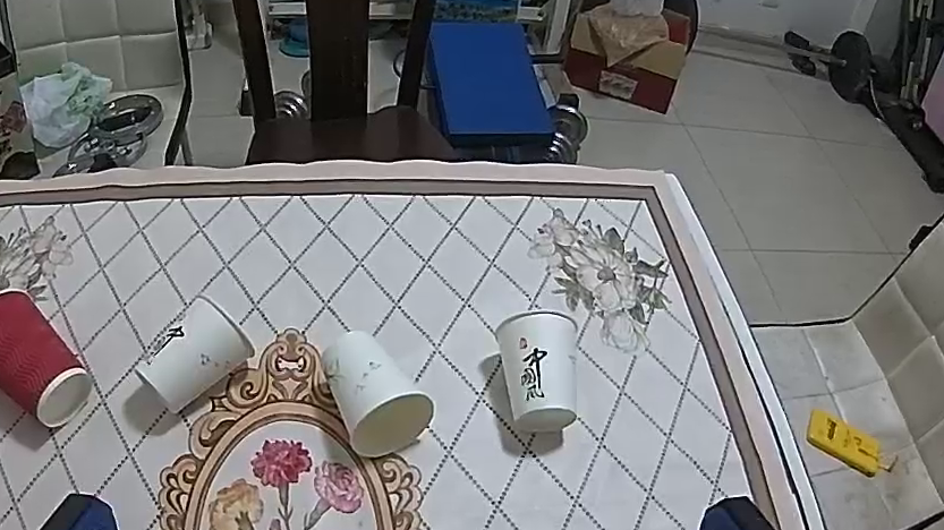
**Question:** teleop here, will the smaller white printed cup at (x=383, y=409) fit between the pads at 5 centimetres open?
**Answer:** no

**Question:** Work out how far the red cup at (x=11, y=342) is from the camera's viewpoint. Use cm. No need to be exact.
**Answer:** I'd estimate 54 centimetres.

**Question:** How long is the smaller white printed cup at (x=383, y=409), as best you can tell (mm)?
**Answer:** Around 104 millimetres long.

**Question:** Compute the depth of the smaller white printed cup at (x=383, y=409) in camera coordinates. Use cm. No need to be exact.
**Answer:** Somewhere near 54 centimetres.

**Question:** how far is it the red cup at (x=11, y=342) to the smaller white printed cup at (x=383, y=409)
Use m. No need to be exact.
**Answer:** Roughly 0.33 metres.

